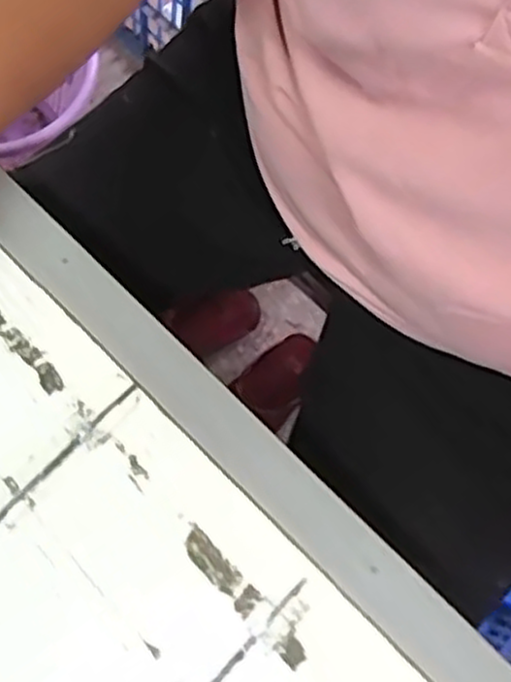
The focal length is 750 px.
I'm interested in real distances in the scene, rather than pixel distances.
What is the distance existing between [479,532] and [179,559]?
0.780 feet

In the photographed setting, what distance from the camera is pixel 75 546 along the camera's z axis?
1.170 feet

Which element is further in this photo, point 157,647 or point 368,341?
point 368,341

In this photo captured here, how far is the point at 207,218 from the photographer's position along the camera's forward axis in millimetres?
541

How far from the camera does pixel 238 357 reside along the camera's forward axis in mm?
1127

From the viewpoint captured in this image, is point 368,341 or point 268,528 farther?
point 368,341

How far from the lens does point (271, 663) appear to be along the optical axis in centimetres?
36.1

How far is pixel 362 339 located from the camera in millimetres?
565

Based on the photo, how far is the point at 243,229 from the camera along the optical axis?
1.823 feet

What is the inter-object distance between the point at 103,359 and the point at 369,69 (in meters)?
0.185

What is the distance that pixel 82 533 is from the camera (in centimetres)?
35.8

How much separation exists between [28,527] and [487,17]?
0.285m

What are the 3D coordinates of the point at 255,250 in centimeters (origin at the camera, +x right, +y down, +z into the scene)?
(-0.1, -7.0, 56.6)

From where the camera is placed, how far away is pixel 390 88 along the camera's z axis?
31.0 cm

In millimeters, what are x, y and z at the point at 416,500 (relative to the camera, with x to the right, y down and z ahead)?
(99, 96, 527)

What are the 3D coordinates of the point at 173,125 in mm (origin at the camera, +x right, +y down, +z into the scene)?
(-56, -147, 490)

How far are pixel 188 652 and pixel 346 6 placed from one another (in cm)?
28.0

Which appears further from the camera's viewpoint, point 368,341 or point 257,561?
point 368,341

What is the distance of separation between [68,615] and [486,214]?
0.813 feet

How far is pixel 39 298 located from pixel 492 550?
1.081 feet

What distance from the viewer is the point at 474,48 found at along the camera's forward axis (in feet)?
0.821
